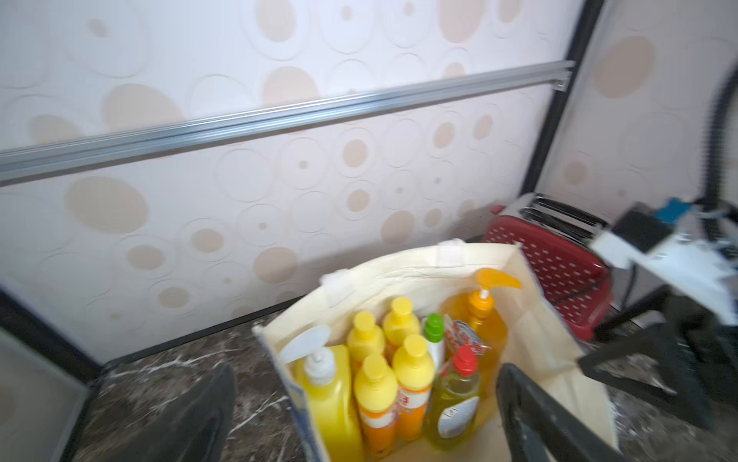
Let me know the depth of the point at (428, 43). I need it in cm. 49.1 cm from the camera.
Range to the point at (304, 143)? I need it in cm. It's roughly 50.5 cm from the lens.
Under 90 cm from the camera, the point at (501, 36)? yes
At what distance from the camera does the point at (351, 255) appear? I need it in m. Somewhere near 0.708 m.
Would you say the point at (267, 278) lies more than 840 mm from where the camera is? no
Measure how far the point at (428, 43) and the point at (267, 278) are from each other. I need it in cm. It comes to 59.5 cm.
